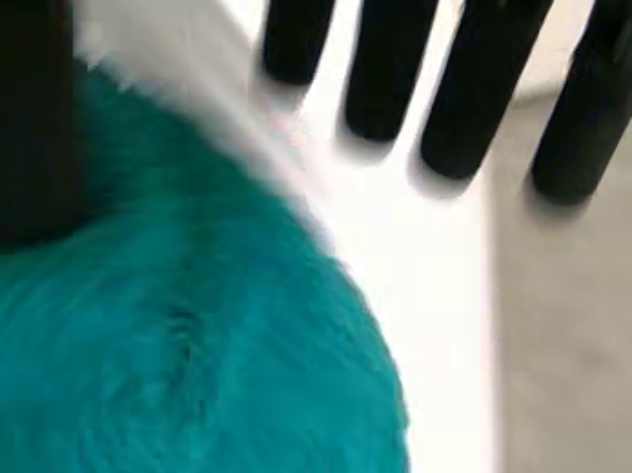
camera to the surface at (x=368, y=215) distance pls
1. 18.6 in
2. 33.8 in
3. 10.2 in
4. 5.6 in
1.

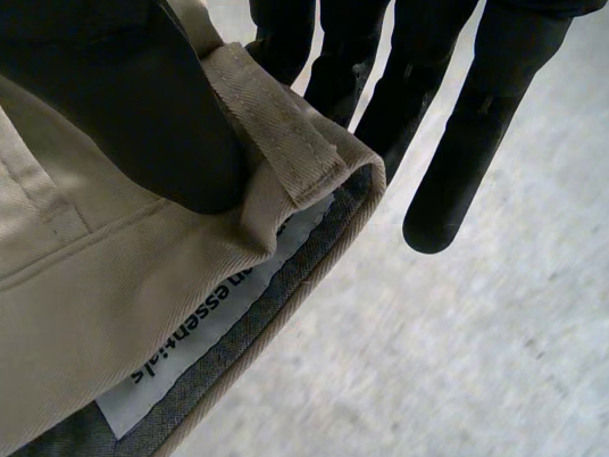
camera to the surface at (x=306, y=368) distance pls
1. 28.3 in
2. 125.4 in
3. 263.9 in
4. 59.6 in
1.

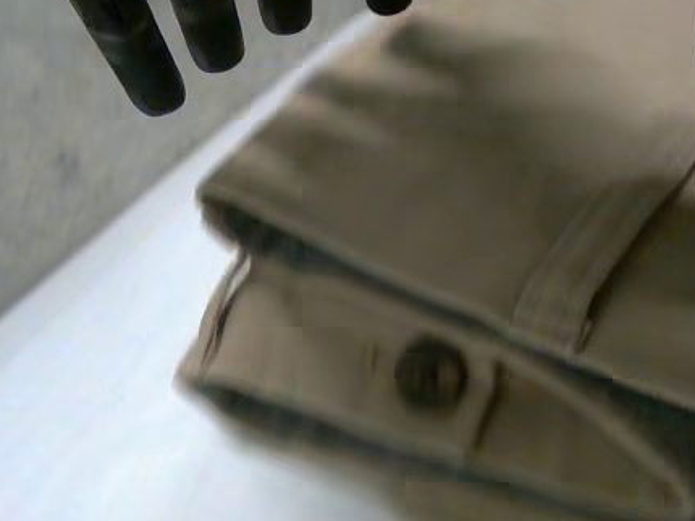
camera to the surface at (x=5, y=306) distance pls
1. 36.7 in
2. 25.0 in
2.

